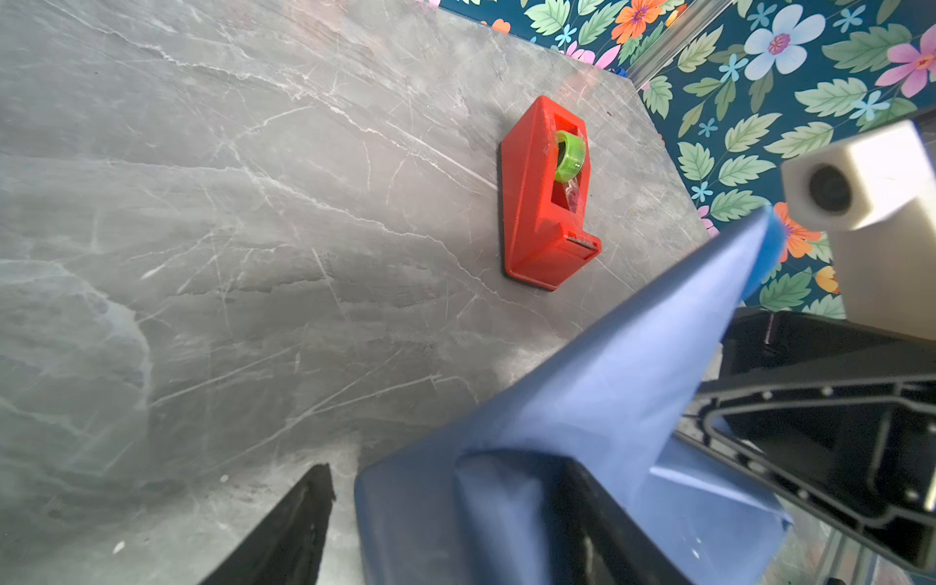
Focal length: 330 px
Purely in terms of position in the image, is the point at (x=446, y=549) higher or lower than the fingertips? Lower.
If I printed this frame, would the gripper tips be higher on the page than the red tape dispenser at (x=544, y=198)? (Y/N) N.
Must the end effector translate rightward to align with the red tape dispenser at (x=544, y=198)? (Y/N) Y.
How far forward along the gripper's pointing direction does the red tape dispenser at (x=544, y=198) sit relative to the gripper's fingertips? 0.216 metres.
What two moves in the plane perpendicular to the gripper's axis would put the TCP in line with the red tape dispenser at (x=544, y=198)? 0.083 metres to the right; 0.033 metres up.
